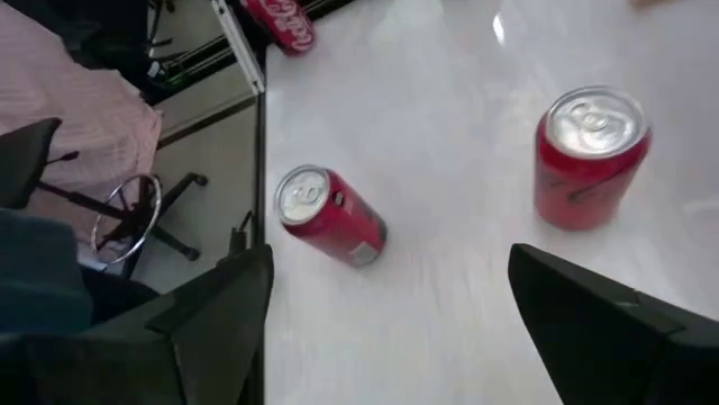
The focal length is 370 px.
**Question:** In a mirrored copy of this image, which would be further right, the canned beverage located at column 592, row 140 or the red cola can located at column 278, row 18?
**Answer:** the red cola can

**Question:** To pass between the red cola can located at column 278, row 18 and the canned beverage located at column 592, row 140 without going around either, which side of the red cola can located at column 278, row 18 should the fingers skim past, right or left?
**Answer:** right

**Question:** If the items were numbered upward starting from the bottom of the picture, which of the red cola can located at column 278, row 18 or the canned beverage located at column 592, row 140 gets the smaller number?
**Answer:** the canned beverage

